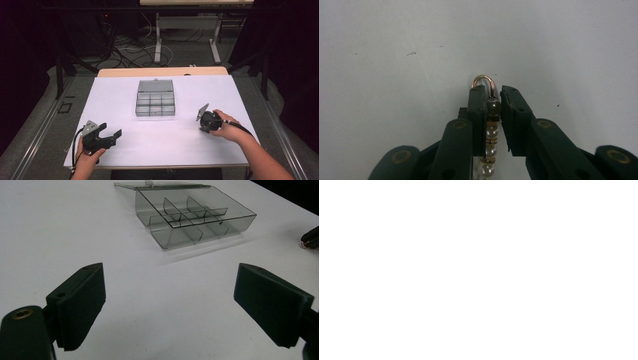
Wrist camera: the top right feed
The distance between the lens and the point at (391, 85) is 101 millimeters.
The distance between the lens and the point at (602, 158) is 52 millimeters.
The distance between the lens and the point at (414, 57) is 103 millimeters.
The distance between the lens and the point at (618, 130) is 123 millimeters.
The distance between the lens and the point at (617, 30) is 121 millimeters.
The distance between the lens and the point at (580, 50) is 118 millimeters.
